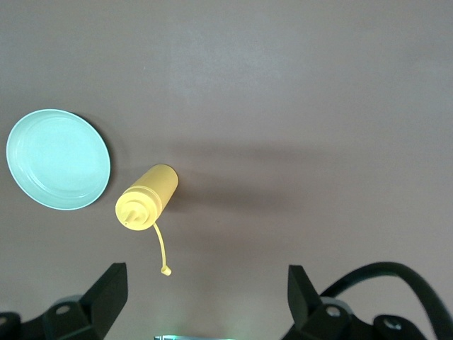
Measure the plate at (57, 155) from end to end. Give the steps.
Physical span ~ 20.0 cm
Opposite edges: (19, 120), (97, 198)
Apparent span = sqrt((97 - 19)**2 + (198 - 120)**2) = 110 px
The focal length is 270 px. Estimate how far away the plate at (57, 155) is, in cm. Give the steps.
Depth = focal length * physical span / apparent span = 270 * 20.0 / 110 = 49.1 cm
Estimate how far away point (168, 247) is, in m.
0.594
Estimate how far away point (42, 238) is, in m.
0.593
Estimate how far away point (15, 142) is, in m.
0.522
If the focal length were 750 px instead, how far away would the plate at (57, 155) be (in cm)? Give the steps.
Depth = focal length * physical span / apparent span = 750 * 20.0 / 110 = 136.4 cm
